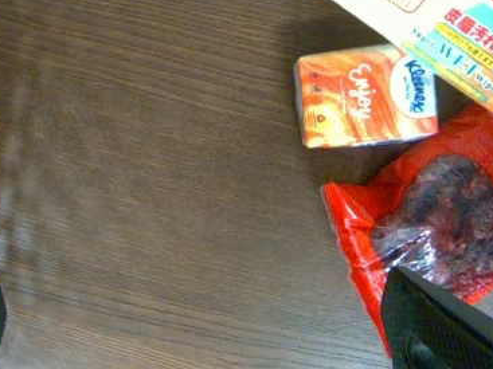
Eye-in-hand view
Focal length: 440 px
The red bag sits 24 cm from the camera.
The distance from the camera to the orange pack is 25 cm.
